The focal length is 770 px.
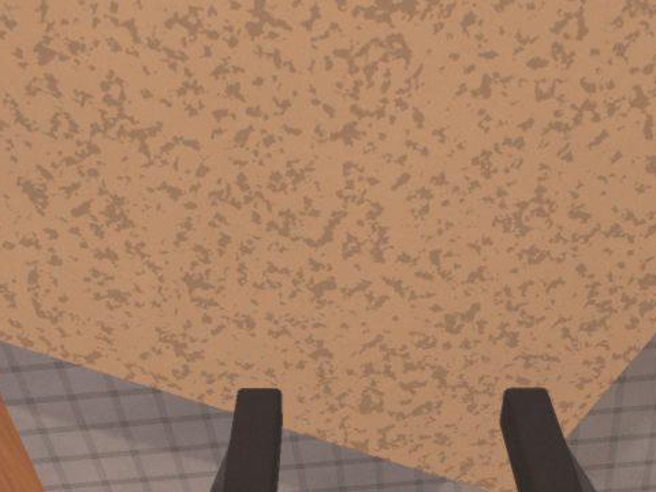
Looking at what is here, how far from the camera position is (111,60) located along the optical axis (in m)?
0.178

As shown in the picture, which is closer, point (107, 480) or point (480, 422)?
point (480, 422)

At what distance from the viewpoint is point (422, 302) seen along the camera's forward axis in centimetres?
21.5

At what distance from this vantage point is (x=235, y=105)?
0.184 meters

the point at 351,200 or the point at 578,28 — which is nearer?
the point at 578,28

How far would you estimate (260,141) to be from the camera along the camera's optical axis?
18.8cm

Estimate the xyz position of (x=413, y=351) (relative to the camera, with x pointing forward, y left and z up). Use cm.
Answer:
(22.4, -2.5, -3.1)

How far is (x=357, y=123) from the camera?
186mm

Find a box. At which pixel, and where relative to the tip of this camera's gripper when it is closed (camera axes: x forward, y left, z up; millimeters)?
[356, 197], offset (79, 3, 37)

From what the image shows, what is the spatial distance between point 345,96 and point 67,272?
89mm

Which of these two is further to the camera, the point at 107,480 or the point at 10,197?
the point at 107,480

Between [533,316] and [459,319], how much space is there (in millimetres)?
21

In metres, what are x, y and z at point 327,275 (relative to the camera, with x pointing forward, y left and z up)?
(0.210, 0.000, -0.008)

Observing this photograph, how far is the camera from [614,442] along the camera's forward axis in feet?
1.026

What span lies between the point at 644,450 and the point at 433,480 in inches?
3.46

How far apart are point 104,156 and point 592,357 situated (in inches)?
5.80

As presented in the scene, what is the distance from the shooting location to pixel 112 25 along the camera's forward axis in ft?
0.569

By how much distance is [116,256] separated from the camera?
20.6 centimetres
